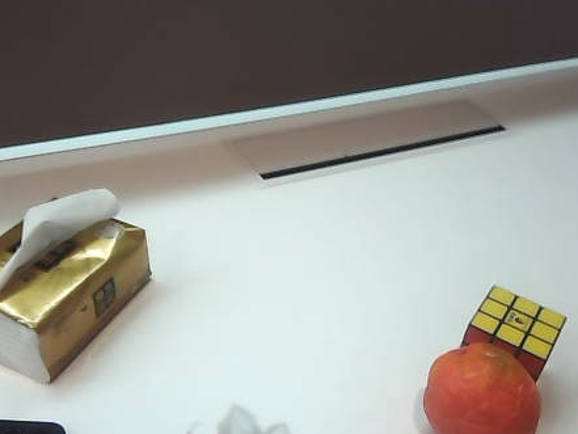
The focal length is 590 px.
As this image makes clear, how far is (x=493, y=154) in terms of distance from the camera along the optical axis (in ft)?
2.542

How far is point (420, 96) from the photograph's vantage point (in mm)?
902

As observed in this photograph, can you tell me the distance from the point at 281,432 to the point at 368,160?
0.403 meters

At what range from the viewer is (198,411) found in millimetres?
428

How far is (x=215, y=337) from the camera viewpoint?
0.487m

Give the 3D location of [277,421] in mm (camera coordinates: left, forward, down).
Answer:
(9, 426, 148)

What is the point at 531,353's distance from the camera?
42.3 cm

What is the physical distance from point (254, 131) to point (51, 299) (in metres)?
0.409

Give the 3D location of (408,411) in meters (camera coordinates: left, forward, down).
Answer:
(-0.089, 0.443, 0.145)

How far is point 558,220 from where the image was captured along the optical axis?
0.664 meters

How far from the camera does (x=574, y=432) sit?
44.0 cm

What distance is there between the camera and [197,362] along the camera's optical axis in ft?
1.520

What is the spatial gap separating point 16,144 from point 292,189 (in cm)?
31.3

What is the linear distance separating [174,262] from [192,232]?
4.8 centimetres

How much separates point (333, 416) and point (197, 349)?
121 mm

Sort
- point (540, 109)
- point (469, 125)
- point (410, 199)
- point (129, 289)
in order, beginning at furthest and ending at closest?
point (540, 109)
point (469, 125)
point (410, 199)
point (129, 289)

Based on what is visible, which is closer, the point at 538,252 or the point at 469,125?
the point at 538,252

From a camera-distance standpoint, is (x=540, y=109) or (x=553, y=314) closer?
(x=553, y=314)

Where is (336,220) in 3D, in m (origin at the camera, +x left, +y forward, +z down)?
(-0.050, 0.633, 0.004)

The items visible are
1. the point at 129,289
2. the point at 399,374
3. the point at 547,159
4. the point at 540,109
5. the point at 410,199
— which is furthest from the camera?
the point at 540,109

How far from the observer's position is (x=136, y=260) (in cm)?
50.2

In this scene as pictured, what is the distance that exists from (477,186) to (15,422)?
0.543 metres

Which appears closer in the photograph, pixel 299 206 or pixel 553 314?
pixel 553 314
